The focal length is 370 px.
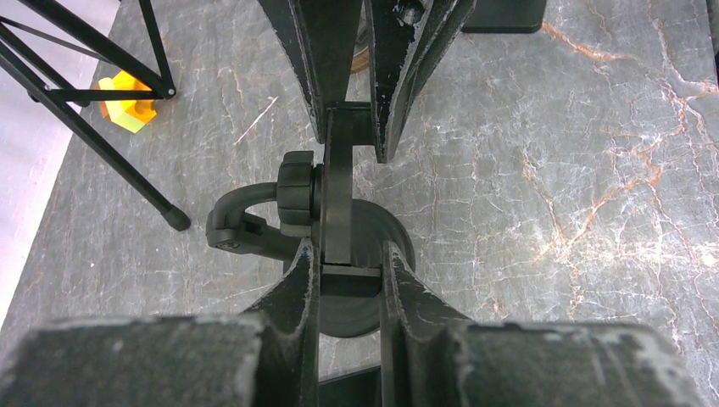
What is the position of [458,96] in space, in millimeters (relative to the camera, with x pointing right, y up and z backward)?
(81, 95, -319)

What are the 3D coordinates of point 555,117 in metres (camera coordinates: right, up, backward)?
(0.149, 0.068, -0.285)

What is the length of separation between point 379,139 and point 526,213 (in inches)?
6.60

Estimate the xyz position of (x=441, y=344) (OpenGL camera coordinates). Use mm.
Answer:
(7, -13, -34)

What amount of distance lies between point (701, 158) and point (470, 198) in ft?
0.499

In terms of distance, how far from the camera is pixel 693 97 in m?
0.256

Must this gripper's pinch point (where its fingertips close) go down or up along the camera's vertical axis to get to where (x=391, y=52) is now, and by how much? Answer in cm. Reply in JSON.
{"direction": "up", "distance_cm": 6.7}

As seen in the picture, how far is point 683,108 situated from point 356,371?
295 millimetres

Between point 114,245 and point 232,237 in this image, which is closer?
point 232,237

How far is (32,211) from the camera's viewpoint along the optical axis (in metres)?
0.482

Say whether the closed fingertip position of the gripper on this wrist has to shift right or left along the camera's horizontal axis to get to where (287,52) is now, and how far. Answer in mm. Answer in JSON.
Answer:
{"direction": "left", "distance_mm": 26}

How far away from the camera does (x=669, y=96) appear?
26.2cm

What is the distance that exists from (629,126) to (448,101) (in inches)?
5.39

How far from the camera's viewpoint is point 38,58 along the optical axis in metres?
0.421

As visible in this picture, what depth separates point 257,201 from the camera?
15.9 centimetres

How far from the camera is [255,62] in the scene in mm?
419

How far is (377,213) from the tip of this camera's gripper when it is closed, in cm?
15.3

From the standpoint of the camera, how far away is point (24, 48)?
1.320 feet

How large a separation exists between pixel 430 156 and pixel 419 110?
4.7 cm

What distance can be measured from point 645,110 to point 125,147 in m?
0.539

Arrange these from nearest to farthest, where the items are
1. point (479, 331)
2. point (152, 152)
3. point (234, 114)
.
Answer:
point (479, 331)
point (234, 114)
point (152, 152)

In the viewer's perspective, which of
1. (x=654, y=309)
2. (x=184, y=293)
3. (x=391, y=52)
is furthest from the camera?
(x=184, y=293)

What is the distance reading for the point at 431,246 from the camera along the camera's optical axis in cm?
29.0

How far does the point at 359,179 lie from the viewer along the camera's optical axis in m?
0.329

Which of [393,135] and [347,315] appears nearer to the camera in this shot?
[347,315]

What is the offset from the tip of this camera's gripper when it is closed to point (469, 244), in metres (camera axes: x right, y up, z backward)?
(0.081, -0.012, -0.131)

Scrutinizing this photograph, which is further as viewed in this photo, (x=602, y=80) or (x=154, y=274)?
(x=154, y=274)
